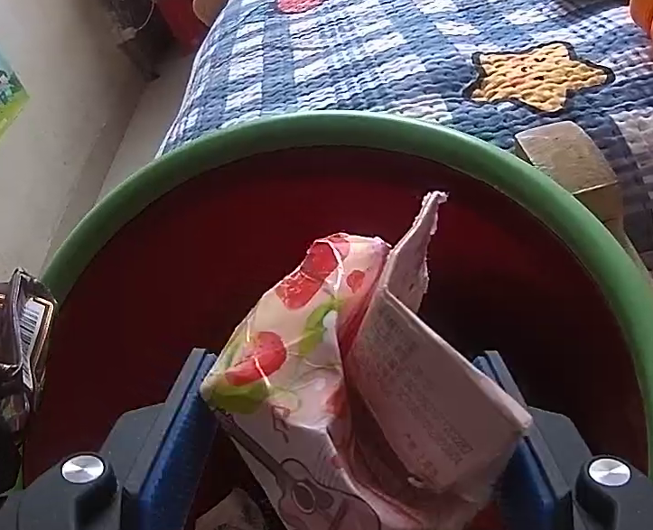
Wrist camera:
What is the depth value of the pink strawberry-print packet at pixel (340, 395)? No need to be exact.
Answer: about 92 mm
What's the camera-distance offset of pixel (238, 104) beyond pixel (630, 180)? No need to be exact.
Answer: about 168 mm
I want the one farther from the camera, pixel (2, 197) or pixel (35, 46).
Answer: pixel (35, 46)
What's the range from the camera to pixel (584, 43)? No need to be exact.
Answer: about 340 mm
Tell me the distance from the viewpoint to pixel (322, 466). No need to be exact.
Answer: about 87 mm
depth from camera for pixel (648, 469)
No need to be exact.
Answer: about 110 mm
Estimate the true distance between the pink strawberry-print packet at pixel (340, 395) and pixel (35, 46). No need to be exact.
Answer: about 1797 mm
